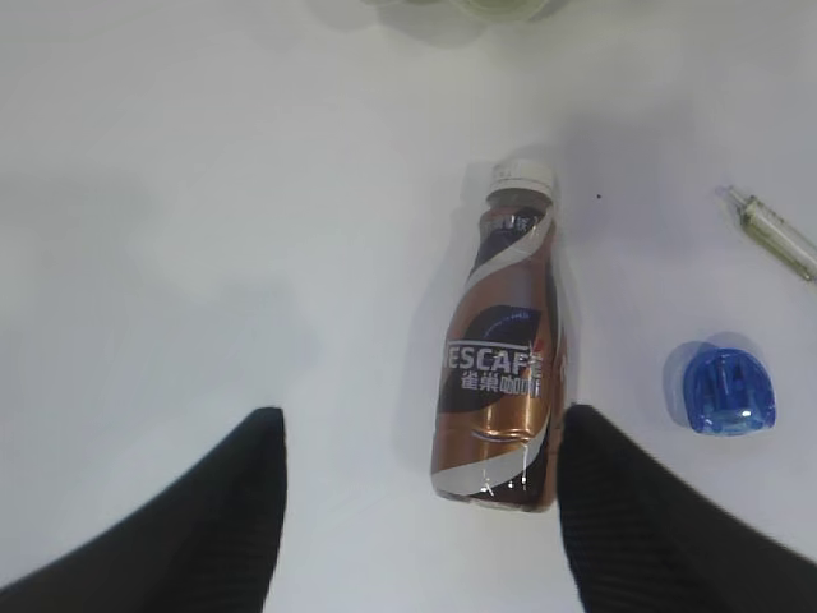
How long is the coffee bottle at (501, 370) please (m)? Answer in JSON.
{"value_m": 0.162}
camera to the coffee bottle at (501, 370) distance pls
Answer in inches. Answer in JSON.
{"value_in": 10.7}
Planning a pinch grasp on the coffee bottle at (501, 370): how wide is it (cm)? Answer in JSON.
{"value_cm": 5.4}
